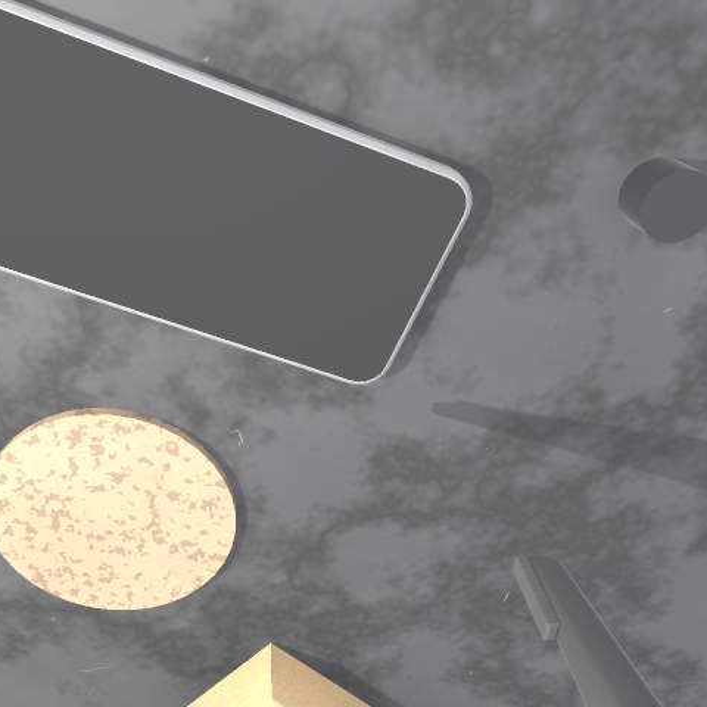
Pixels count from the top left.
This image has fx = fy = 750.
does the tool need to go right to center on the coaster @ 109,508
Write 1 for yes and 0 for no.
0
For a straight-on approach to the phone, what lateral and vertical repositioning does the gripper need first?
1.7 cm left / 4.7 cm up.
What 3D move, in the hand's own frame, puts the fingertips on the cap @ 667,199?
11.7 cm right / 4.7 cm up / 8.6 cm forward.
